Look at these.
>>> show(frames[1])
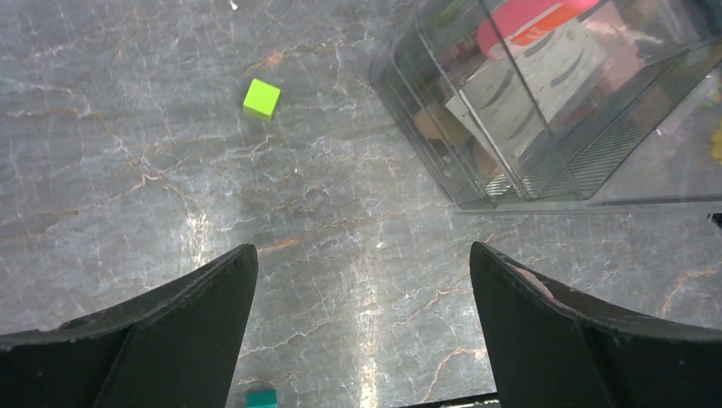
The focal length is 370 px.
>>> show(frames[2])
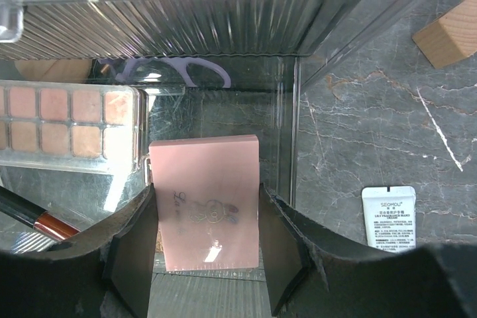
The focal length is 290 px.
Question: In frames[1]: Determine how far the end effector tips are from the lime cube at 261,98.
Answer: About 211 millimeters straight-line.

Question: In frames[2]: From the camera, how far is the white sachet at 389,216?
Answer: Maybe 209 millimeters.

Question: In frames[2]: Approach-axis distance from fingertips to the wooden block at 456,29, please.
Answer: The wooden block at 456,29: 92 millimeters.

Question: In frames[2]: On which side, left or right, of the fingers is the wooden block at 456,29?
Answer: Going by the photo, right.

